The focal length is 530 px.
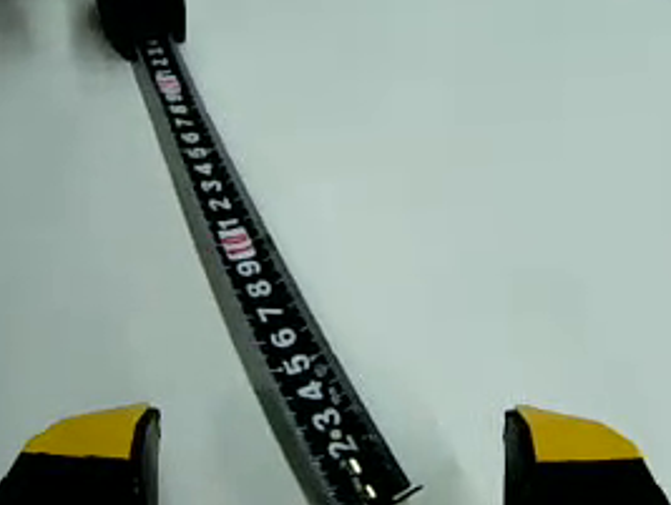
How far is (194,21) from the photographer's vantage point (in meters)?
0.27

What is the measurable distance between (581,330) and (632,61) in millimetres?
168

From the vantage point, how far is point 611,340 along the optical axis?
176mm

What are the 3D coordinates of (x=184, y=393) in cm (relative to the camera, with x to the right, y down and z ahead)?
(-4.9, 4.8, 16.9)

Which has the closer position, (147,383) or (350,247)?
(147,383)

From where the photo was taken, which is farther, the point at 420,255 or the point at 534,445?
the point at 420,255

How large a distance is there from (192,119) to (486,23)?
6.49 inches

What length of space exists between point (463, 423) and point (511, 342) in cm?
3.3

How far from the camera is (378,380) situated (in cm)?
17.3

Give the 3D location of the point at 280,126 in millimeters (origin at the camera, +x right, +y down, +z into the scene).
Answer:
(-24, -54, 225)

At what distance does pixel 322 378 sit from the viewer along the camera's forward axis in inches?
6.42

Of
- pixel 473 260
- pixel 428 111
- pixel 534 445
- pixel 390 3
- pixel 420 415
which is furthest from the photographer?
pixel 390 3

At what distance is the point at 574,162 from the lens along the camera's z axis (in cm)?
21.6

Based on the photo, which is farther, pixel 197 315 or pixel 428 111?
pixel 428 111

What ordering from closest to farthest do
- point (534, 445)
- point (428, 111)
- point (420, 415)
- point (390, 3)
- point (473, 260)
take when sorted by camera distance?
point (534, 445)
point (420, 415)
point (473, 260)
point (428, 111)
point (390, 3)

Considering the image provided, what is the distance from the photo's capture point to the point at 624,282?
187 mm

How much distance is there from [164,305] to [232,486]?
6.8cm

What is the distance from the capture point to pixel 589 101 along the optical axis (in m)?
0.23

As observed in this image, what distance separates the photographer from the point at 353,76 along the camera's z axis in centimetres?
24.0

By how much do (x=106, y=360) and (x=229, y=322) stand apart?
0.05 meters

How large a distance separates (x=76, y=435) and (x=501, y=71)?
237 mm

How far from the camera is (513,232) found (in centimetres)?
19.9

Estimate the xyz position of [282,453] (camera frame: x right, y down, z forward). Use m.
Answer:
(-0.016, 0.064, 0.161)
